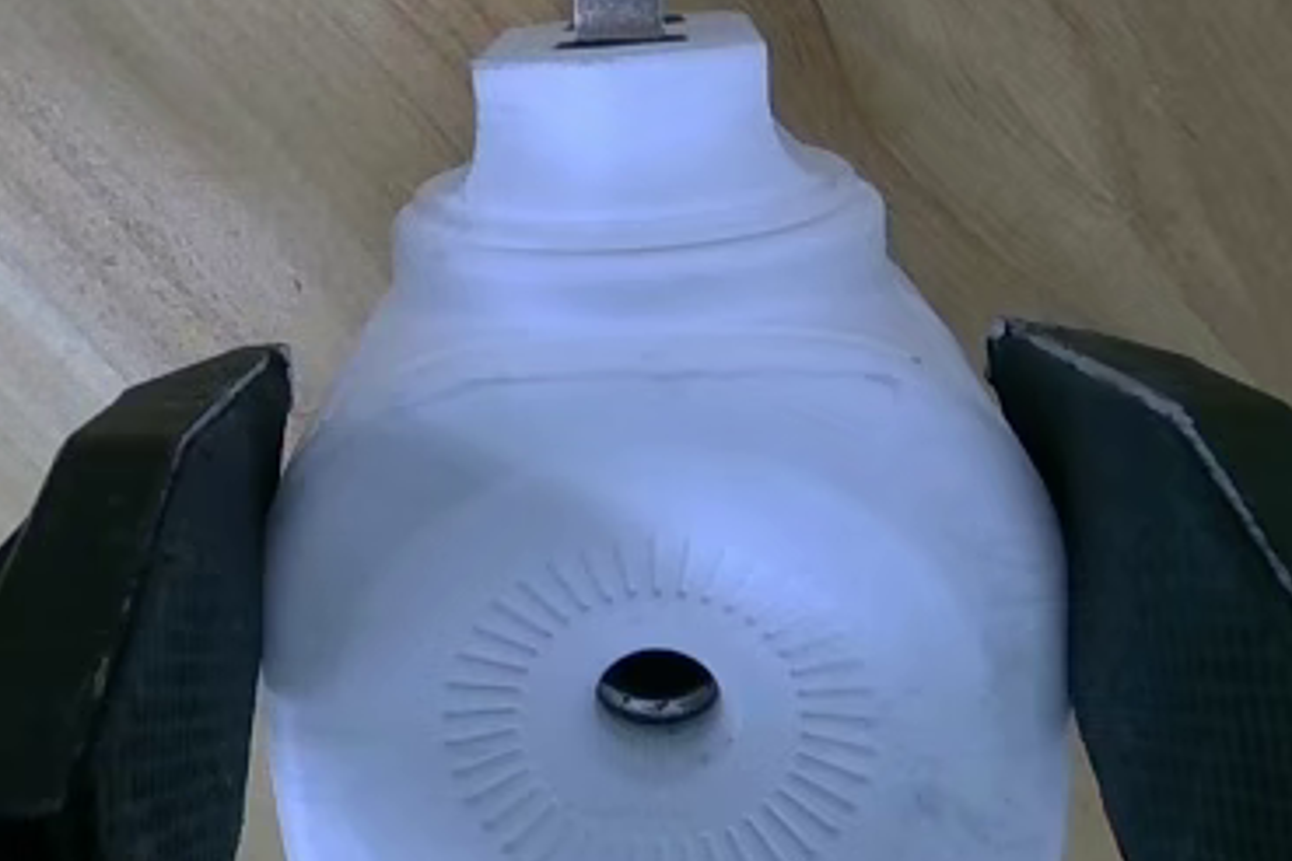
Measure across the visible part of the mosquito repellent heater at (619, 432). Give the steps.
Real size ≈ 4.5 cm
Endpoints: (313, 432), (1006, 432)
Size in pixels = 1006 - 313 = 693 px
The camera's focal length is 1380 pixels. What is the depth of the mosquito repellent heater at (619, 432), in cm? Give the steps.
Distance = focal length × real size / size in pixels = 1380 × 4.5 / 693 = 9.0 cm
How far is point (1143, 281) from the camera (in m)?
0.121
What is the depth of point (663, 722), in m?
0.090
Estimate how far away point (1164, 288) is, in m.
0.121
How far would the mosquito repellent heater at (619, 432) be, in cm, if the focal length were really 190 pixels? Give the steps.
Distance = focal length × real size / size in pixels = 190 × 4.5 / 693 = 1.2 cm
